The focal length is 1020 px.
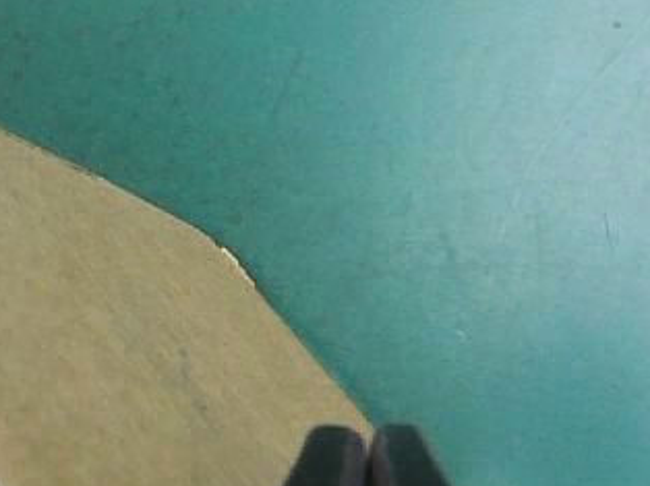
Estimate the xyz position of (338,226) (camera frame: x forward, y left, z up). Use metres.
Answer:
(0.283, -0.004, 0.005)

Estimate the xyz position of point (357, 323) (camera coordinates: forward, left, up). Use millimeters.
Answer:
(279, -9, -22)

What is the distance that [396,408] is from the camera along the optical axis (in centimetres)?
27.4

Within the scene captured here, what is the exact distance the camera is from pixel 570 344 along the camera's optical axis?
0.865 ft

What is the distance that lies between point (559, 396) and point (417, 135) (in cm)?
7.9

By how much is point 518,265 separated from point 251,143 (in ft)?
0.27

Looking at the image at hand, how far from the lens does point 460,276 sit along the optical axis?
273 mm

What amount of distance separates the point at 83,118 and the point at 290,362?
0.11 metres

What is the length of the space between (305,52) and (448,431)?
11.3 centimetres

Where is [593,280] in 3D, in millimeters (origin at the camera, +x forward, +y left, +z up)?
(264, -69, -10)

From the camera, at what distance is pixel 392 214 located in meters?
0.28

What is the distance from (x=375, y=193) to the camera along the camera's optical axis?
281 millimetres

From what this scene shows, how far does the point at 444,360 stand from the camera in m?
0.27

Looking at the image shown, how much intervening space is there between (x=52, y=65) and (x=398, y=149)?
0.363ft

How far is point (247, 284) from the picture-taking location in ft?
0.94

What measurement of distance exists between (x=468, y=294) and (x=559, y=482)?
2.10 inches

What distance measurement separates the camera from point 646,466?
0.26 meters

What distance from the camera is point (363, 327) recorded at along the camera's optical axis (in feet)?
0.91
